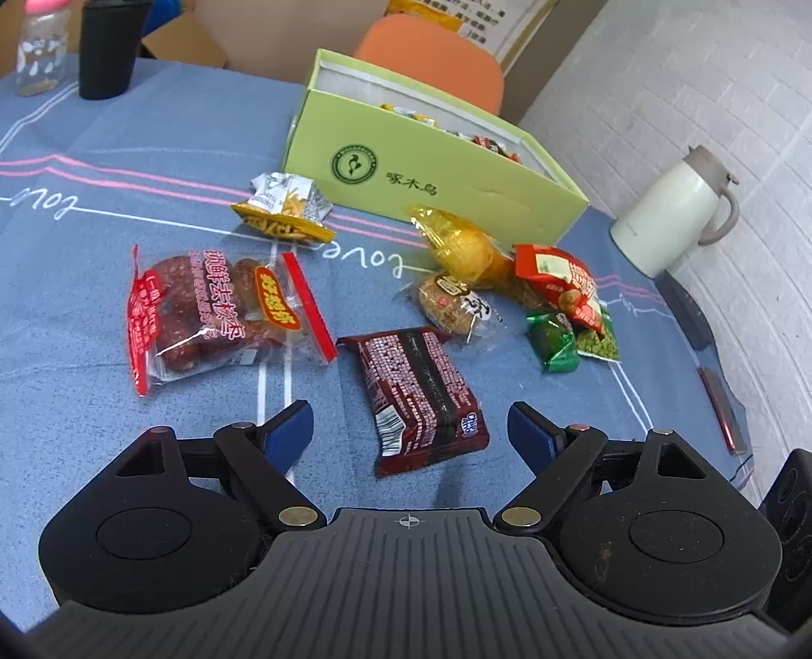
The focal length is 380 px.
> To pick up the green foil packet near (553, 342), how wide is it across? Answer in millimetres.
~35 millimetres
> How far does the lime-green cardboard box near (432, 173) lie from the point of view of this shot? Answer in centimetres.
~29.2 centimetres
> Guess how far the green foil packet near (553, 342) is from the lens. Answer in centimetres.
~28.1 centimetres
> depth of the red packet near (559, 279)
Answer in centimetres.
~28.8 centimetres
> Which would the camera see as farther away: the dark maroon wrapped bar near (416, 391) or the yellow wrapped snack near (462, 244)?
the yellow wrapped snack
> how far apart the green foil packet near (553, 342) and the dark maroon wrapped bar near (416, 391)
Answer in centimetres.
~14.3 centimetres
